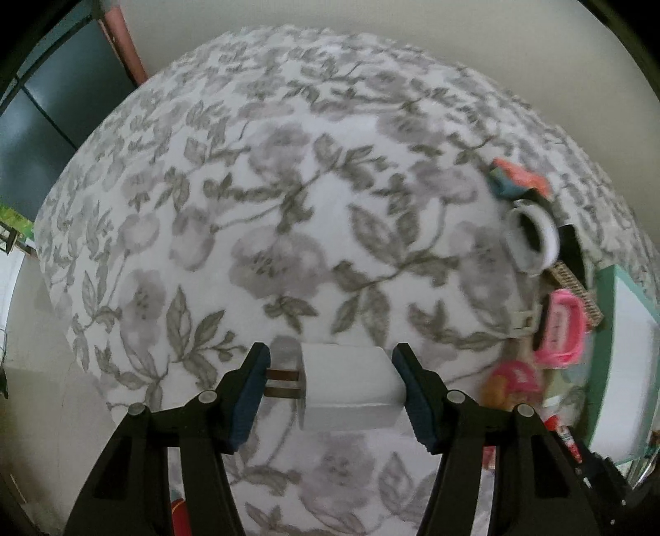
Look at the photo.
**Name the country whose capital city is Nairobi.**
Nairobi is the capital of Kenya.

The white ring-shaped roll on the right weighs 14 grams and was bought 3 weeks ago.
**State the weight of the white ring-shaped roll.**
14 grams

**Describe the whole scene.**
A black gripper holds a small white object with prongs above a surface covered in white fabric with a grey floral print. Assorted small items, including a white ring-shaped roll and bright pink objects, are cluttered along the right side next to a green-edged white item. A pale wall is behind the surface, and a light floor shows at the left.

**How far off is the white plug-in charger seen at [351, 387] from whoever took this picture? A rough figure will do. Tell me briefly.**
The white plug-in charger seen at [351, 387] sits about 4 inches away.

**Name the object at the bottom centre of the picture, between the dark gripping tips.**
It is a white plug-in charger.

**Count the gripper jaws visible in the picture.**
Two

